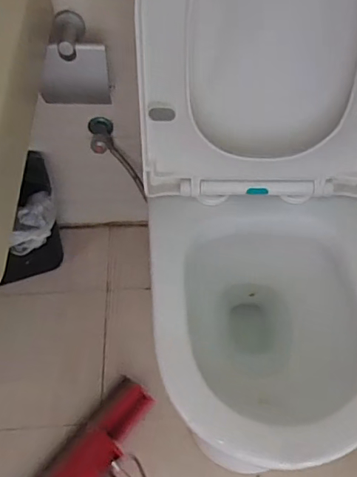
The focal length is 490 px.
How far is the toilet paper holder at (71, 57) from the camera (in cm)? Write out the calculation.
Opposite edges: (72, 11), (72, 104)
Real span ≈ 15.0 cm
Span in pixels = 104 − 11 = 93 px
Distance = focal length × real span ÷ span in pixels = 490 × 15.0 ÷ 93 = 79.0 cm
